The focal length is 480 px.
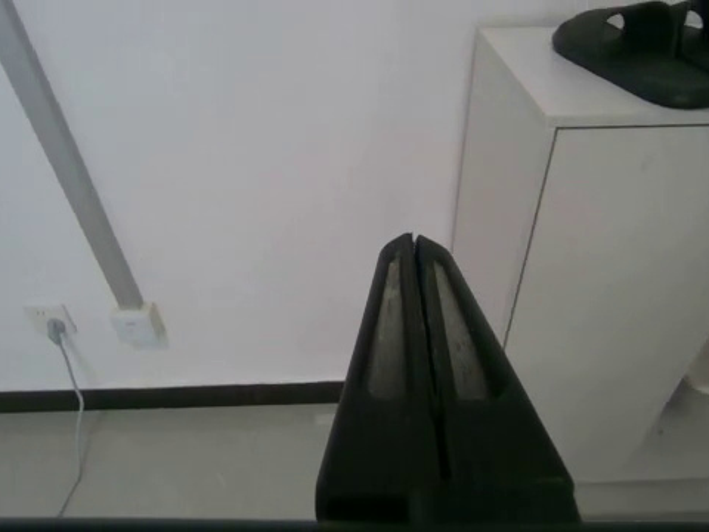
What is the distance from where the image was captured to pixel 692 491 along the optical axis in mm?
691

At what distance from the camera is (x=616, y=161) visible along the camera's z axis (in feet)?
1.02

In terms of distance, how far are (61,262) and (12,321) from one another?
0.15m

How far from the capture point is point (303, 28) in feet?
1.55

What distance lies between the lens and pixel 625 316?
0.41 metres

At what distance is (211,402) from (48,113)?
0.50m

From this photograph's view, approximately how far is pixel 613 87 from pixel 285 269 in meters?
0.44

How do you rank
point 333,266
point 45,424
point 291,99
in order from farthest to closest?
point 45,424, point 333,266, point 291,99

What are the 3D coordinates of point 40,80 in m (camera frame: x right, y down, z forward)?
(-0.315, -0.186, 0.495)

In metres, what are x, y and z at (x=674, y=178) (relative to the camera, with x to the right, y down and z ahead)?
(0.222, -0.061, 0.323)

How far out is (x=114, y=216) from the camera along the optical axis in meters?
0.59

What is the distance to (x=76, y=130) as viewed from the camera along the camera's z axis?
53.2 centimetres

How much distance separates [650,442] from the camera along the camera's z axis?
24.93 inches

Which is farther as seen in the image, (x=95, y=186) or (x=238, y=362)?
(x=238, y=362)

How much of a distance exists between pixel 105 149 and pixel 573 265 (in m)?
0.50

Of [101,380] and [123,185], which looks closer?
[123,185]

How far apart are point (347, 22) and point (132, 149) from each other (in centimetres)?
27.4

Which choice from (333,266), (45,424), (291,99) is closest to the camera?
(291,99)

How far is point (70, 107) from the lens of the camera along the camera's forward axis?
1.694ft

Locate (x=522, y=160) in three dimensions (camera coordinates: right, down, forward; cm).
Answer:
(12.1, -7.6, 34.2)

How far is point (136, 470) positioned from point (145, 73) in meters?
0.59

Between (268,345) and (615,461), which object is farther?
(268,345)

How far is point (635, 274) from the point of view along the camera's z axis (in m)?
0.38
